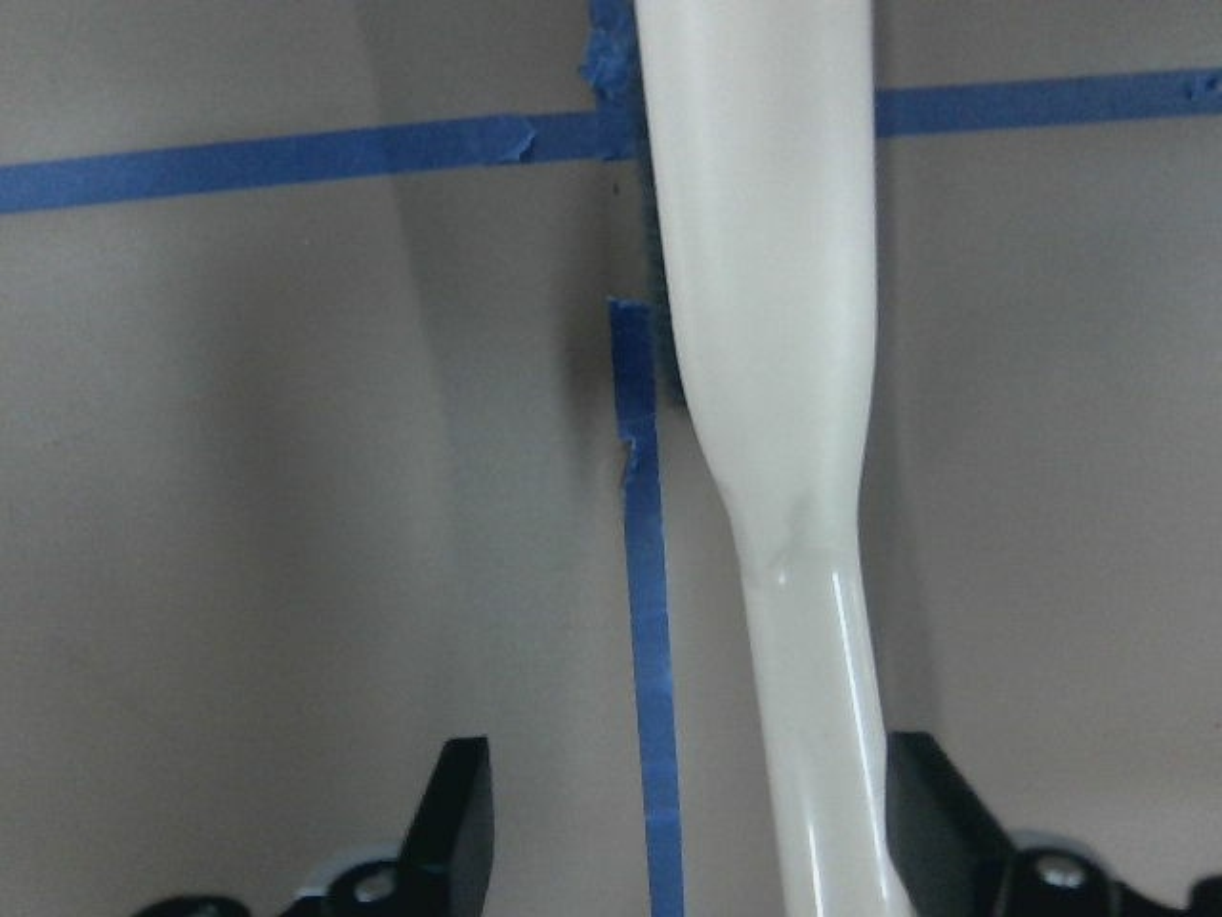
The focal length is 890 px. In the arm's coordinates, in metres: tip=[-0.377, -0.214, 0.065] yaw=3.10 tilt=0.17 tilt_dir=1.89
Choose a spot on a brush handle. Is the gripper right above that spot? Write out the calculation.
Brush handle: pixel (757, 85)
Where the gripper would land: (647, 605)
Error right in the picture ≈ 0.016 m
Error up in the picture ≈ 0.120 m
Picture right, in the arm's axes = (cos(yaw), sin(yaw)) = (cos(3.10), sin(3.10)) = (-0.999, 0.042)
Picture up, in the arm's axes = (-sin(yaw), cos(yaw)) = (-0.042, -0.999)
Move = error right × picture right + error up × picture up = 0.016 × (-0.999, 0.042) + 0.120 × (-0.042, -0.999) = (-0.021, -0.119) m
Target = tip + move = (-0.377, -0.214) + (-0.021, -0.119) = (-0.398, -0.333) m
Length of the move = √((-0.021)² + (-0.119)²) = 0.121 m
Lined up (within 0.02 m)? 0.121 ≥ 0.02, so no
